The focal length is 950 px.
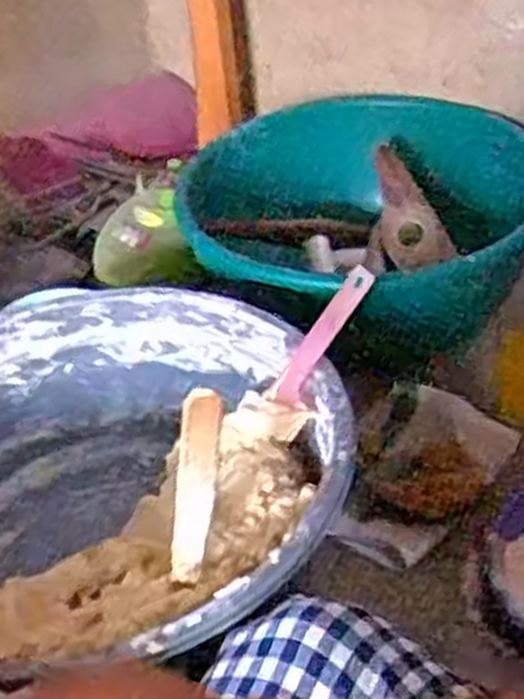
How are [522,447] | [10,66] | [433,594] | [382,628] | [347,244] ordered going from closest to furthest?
[382,628]
[433,594]
[522,447]
[347,244]
[10,66]

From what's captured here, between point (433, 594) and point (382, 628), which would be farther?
point (433, 594)

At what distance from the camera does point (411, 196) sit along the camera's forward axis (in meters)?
1.198

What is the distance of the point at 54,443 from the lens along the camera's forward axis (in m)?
0.949

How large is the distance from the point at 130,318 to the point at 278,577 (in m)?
0.371

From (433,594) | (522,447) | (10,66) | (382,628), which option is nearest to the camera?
(382,628)

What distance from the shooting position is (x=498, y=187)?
119.7 cm

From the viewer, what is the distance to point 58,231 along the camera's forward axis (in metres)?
1.274

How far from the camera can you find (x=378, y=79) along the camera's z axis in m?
1.268

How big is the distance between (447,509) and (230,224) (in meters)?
0.466

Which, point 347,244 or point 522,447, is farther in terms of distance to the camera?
point 347,244

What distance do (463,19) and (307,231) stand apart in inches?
13.00

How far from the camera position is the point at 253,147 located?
1.221 metres

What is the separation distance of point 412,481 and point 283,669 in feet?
1.322

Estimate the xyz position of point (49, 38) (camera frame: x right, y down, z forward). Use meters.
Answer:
(-0.303, -0.443, 1.325)

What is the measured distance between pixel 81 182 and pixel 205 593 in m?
0.767

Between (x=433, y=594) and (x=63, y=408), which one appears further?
(x=63, y=408)

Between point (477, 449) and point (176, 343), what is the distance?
31.3 centimetres

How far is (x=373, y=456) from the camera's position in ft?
3.050

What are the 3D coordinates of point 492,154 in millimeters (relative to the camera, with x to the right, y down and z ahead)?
(291, -246, 1170)

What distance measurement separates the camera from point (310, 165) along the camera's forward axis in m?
1.226

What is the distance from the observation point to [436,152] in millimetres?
1199

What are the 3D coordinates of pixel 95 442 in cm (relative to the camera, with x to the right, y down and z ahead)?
(-16.6, 9.1, 96.5)
